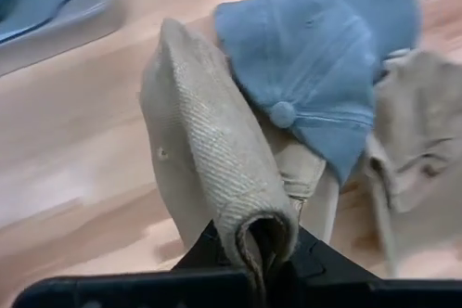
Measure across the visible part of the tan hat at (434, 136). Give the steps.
Physical size ~ 21.7 cm
Opposite edges: (408, 253), (451, 63)
Apparent size = sqrt((451 - 408)**2 + (253 - 63)**2) = 195 px
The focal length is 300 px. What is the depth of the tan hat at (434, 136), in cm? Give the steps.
Depth = focal length * physical size / apparent size = 300 * 21.7 / 195 = 33.4 cm
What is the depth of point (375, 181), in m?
0.316
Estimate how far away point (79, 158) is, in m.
0.311
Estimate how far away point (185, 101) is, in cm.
9.4
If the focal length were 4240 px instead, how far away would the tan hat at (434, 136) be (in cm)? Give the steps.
Depth = focal length * physical size / apparent size = 4240 * 21.7 / 195 = 471.8 cm
